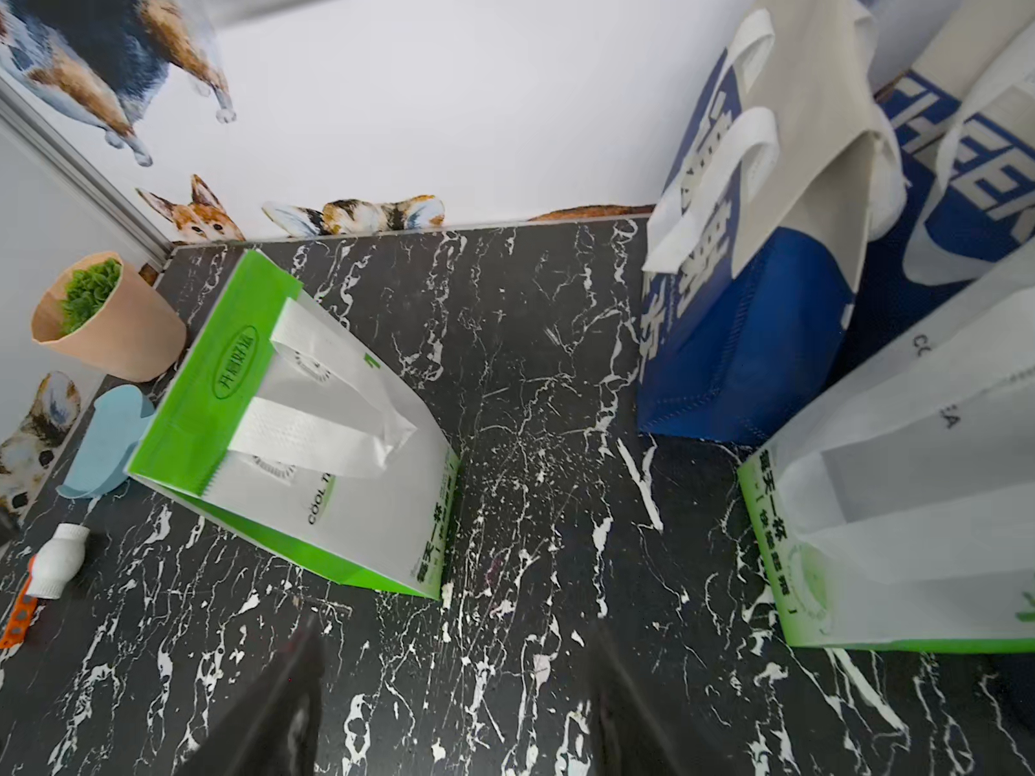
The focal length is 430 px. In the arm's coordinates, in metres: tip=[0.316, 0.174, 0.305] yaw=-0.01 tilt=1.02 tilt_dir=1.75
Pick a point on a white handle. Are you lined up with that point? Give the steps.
White handle: pixel (286, 434)
Where the gripper would land if lowered straight down: (564, 660)
Offset right in the image ≈ -0.103 m
Offset up in the image ≈ 0.084 m
Image right, in the arm's axes = (cos(yaw), sin(yaw)) = (cos(-0.01), sin(-0.01)) = (1.000, -0.010)
Image up, in the arm's axes = (-sin(yaw), cos(yaw)) = (0.010, 1.000)
Move = offset right × image right + offset up × image up = -0.103 × (1.000, -0.010) + 0.084 × (0.010, 1.000) = (-0.102, 0.085) m
Goal = tip + move = (0.316, 0.174) + (-0.102, 0.085) = (0.214, 0.259) m
Length of the move = √((-0.102)² + 0.085²) = 0.133 m
Lined up (within 0.02 m)? 0.133 ≥ 0.02, so no
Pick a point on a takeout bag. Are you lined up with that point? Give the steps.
Takeout bag: pixel (920, 491)
Where the gripper would land if lowered straight down: (564, 660)
Offset right in the image ≈ 0.162 m
Offset up in the image ≈ 0.055 m
Image right, in the arm's axes = (cos(yaw), sin(yaw)) = (cos(-0.01), sin(-0.01)) = (1.000, -0.010)
Image up, in the arm's axes = (-sin(yaw), cos(yaw)) = (0.010, 1.000)
Move = offset right × image right + offset up × image up = 0.162 × (1.000, -0.010) + 0.055 × (0.010, 1.000) = (0.163, 0.053) m
Goal = tip + move = (0.316, 0.174) + (0.163, 0.053) = (0.479, 0.227) m
Length of the move = √(0.163² + 0.053²) = 0.171 m
Lined up (within 0.02 m)? 0.171 ≥ 0.02, so no
